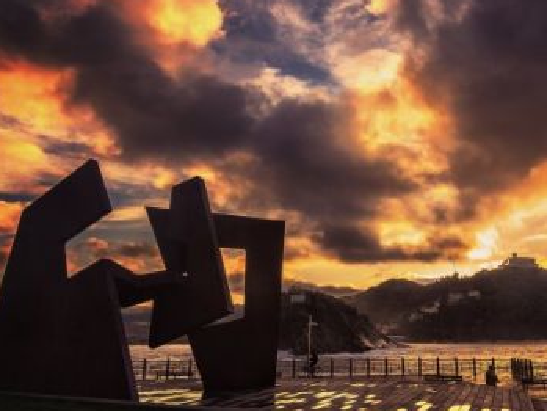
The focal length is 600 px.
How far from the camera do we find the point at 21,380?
17.2 m

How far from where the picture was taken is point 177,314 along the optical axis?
19431 millimetres

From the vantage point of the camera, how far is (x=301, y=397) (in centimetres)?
1864

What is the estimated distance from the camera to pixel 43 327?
1730 centimetres

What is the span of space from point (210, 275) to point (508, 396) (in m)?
10.0

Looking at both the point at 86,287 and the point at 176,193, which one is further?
the point at 176,193

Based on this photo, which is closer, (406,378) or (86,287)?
(86,287)

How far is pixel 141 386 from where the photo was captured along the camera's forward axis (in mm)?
25782

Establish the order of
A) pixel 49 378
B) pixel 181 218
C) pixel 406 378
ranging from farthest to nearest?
1. pixel 406 378
2. pixel 181 218
3. pixel 49 378

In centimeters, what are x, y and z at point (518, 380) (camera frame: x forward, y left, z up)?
(3543, -1519, -1094)

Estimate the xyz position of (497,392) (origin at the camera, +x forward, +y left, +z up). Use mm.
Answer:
(18856, -7374, -6211)

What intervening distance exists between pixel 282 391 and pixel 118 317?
6902 mm

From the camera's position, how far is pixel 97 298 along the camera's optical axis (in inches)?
659

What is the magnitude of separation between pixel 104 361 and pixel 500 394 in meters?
11.9

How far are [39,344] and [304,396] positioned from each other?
776 cm

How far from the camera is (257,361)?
21.7 metres

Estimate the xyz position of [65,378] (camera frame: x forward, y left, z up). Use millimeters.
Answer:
(16505, 5279, -4503)

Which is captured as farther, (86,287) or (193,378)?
(193,378)

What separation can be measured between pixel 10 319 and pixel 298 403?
27.2 ft

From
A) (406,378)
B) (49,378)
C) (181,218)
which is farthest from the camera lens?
(406,378)

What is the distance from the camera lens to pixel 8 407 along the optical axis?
40.1ft

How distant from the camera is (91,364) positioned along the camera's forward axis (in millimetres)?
16288

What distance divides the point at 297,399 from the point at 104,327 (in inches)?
235
